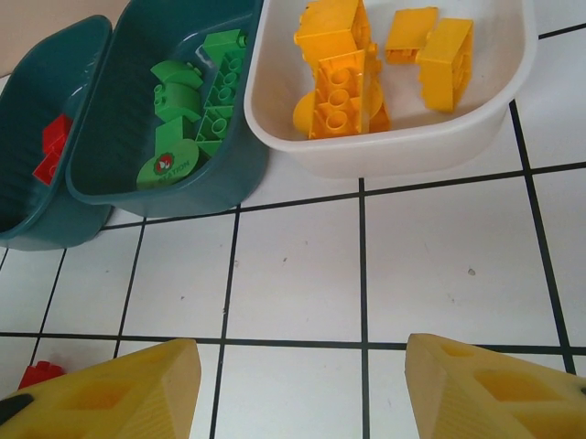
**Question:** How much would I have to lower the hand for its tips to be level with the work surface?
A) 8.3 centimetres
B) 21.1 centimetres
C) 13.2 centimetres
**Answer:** C

